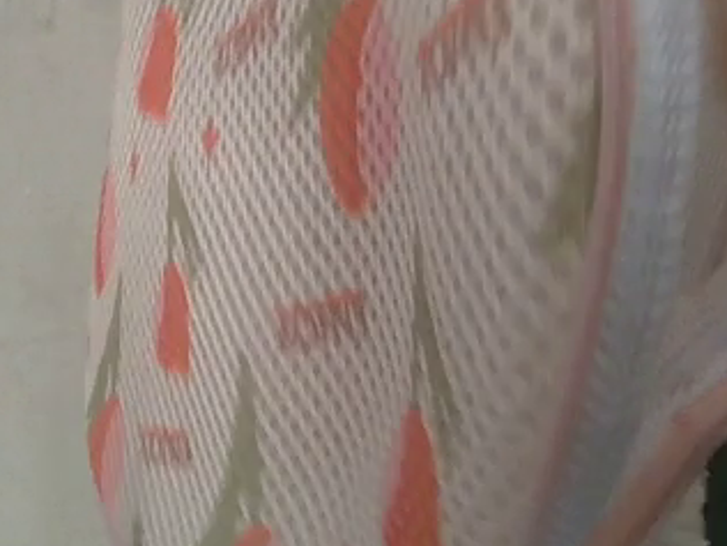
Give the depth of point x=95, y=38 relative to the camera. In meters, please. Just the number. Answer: 0.264
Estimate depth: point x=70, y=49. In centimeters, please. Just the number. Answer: 27.1
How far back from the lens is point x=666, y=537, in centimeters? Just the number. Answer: 17.4
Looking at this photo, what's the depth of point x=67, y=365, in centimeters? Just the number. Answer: 27.7
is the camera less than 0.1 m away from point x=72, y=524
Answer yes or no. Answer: No.
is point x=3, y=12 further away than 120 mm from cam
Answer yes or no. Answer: Yes.
